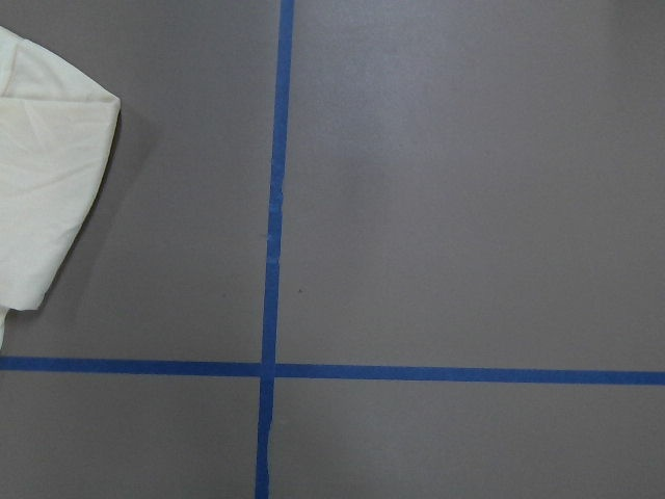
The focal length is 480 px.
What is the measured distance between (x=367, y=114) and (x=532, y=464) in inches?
11.10

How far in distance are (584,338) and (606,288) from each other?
0.041 meters

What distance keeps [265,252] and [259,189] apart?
4.5cm

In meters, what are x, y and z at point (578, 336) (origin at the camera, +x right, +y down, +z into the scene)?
(0.181, 0.065, 0.355)

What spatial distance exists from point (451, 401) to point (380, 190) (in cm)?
16.1

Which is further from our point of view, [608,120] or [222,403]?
[608,120]

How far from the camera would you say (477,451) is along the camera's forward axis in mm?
347

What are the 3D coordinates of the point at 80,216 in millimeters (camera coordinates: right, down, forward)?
(-174, -21, 330)

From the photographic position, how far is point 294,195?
0.348m

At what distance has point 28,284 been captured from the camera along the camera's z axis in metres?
0.321

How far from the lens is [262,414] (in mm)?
339

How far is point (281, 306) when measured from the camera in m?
0.344

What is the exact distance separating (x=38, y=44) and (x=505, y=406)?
1.402 ft

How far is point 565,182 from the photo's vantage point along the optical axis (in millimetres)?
359

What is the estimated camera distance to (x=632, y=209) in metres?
0.361

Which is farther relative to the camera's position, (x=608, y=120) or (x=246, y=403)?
(x=608, y=120)

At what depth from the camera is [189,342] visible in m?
0.339

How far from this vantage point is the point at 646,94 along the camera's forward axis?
0.366 metres

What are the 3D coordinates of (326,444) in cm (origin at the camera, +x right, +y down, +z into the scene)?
(-0.5, 13.9, 34.1)

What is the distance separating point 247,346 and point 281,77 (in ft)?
0.644
